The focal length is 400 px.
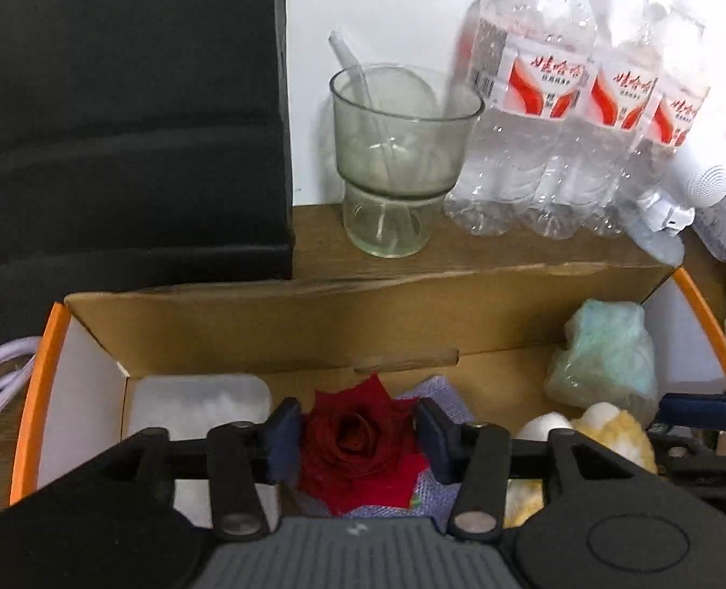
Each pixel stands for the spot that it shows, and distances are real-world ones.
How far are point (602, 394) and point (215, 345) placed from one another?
0.184 m

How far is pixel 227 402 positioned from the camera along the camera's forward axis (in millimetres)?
149

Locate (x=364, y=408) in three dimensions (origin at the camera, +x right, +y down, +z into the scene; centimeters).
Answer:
(0.1, 4.4, 15.1)

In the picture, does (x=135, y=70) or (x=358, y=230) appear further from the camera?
(x=358, y=230)

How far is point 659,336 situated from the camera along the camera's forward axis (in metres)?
0.200

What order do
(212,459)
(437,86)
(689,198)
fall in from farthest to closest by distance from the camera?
(689,198)
(437,86)
(212,459)

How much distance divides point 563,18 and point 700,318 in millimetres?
188

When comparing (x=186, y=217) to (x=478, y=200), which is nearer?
(x=186, y=217)

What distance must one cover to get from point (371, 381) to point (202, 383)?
0.231 feet

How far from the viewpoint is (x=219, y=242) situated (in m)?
0.168

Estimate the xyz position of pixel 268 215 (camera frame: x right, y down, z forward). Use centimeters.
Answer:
(-3.9, -3.3, 16.2)

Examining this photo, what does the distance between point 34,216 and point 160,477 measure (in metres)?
0.150

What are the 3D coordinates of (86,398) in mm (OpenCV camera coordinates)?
(-119, 44, 138)

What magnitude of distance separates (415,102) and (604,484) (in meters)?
0.233

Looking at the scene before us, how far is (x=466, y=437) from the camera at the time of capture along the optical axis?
0.099 m

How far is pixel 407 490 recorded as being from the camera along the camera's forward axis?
0.471 ft

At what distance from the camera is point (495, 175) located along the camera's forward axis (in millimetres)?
251

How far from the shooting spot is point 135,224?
153 mm

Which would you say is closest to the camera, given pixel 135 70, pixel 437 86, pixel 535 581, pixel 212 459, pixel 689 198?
pixel 535 581

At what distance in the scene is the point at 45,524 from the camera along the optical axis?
0.043 meters

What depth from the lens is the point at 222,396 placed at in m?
0.150

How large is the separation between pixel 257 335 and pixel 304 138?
14.5 cm

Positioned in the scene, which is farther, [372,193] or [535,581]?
[372,193]
